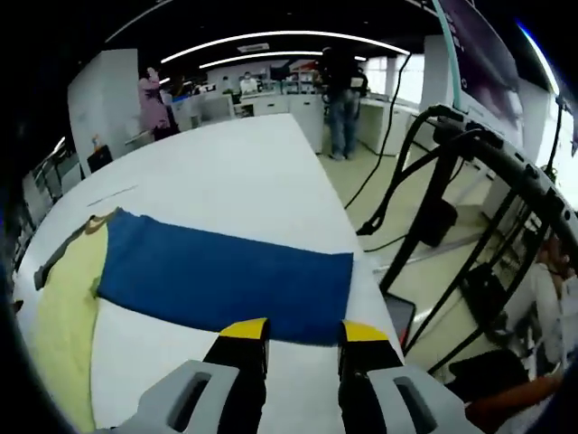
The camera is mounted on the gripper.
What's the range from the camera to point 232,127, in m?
Depth: 0.647 m.
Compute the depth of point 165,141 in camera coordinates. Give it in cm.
It's about 67.8 cm away.
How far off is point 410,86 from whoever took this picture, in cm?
The camera is 288.2 cm from point 410,86.
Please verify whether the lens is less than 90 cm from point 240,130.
Yep
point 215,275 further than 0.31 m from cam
Nope
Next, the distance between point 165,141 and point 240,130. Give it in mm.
roughly 448 mm
